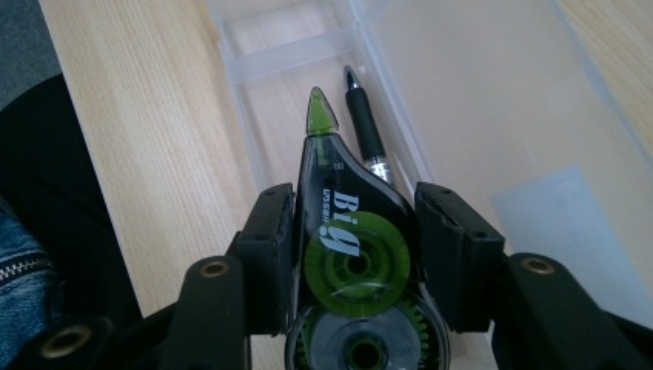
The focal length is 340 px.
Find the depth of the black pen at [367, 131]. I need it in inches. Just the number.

6.7

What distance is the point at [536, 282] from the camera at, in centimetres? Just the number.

6.2

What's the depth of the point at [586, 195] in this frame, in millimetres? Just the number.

168

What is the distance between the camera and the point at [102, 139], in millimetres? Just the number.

176

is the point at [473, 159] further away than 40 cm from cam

nope

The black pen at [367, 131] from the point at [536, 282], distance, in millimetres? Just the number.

118

